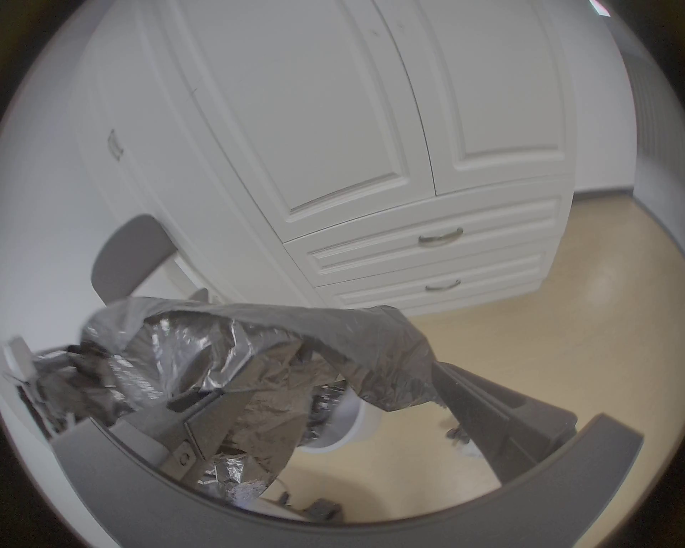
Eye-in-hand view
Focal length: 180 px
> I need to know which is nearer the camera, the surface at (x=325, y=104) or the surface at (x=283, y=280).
The surface at (x=325, y=104).
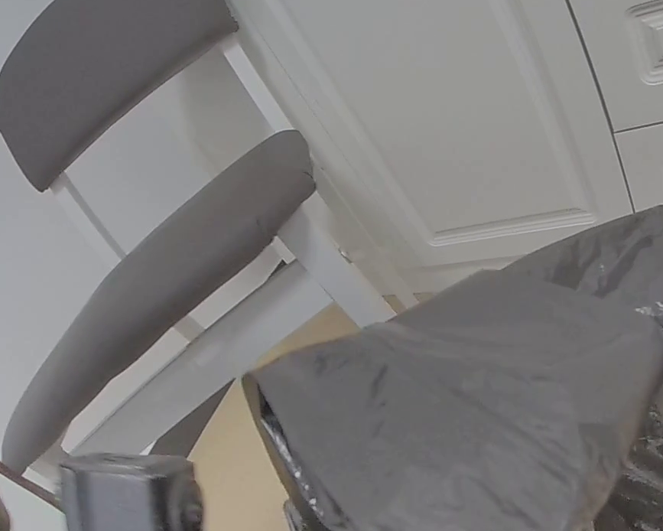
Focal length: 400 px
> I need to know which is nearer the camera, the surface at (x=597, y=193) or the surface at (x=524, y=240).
The surface at (x=597, y=193).
